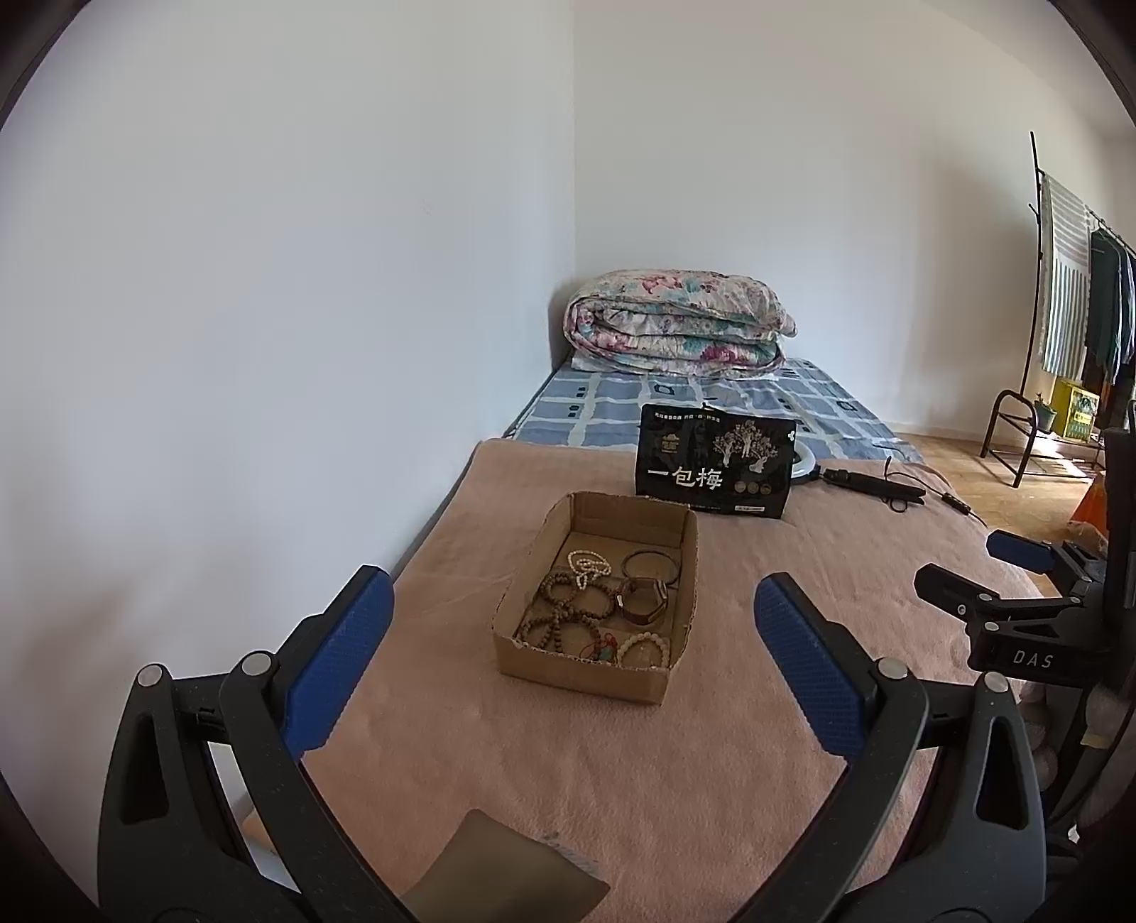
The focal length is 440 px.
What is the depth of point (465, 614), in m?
0.445
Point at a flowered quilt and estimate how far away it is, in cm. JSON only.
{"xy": [676, 321], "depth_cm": 127.8}
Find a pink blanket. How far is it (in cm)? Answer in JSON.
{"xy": [688, 796], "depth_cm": 25.4}
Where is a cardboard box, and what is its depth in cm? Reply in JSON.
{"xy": [613, 527], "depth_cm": 56.2}
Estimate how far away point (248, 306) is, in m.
0.264
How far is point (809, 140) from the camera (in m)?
1.286
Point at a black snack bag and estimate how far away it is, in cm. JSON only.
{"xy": [708, 459], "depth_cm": 61.1}
